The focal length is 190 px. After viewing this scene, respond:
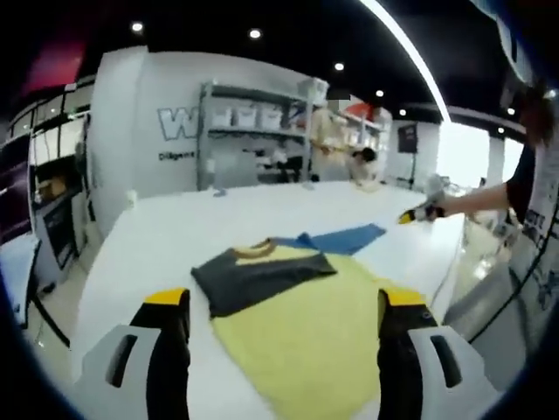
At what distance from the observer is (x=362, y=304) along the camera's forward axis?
0.996 ft

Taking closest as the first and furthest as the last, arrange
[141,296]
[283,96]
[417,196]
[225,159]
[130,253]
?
[141,296]
[130,253]
[417,196]
[225,159]
[283,96]

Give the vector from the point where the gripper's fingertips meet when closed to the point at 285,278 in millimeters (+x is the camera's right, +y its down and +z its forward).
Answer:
(5, 92, 246)

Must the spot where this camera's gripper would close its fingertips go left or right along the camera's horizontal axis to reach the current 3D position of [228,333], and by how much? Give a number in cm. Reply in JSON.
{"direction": "left", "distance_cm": 8.2}

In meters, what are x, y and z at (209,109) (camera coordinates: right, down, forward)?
(-0.884, -1.186, 1.848)

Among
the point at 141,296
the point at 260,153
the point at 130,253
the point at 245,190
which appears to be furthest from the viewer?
the point at 260,153

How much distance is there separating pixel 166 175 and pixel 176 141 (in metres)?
0.505

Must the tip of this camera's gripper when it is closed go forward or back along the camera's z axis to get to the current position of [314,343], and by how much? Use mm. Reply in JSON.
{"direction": "forward", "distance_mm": 101}

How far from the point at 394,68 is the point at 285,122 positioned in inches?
107.01

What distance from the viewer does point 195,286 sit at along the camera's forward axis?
32.2 centimetres

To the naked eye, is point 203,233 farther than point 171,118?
No

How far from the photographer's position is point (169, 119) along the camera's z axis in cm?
202.8

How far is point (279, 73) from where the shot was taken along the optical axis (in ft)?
8.915

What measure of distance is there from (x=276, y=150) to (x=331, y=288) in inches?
114.24

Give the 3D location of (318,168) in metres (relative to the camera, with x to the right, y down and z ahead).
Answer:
(0.321, -0.388, 1.685)

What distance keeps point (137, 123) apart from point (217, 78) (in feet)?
4.463

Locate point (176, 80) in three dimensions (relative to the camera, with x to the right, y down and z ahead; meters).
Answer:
(-1.547, -1.878, 1.863)

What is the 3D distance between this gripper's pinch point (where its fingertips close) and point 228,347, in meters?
0.185

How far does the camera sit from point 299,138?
333.9 centimetres

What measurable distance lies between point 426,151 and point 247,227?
5797mm

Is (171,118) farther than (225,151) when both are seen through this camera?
No

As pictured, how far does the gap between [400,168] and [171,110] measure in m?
5.386

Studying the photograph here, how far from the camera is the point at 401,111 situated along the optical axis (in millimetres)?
4376

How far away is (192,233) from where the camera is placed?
0.537m

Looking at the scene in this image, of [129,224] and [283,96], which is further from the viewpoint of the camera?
[283,96]

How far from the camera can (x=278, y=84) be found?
9.107ft

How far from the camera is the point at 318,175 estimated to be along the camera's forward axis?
1683mm
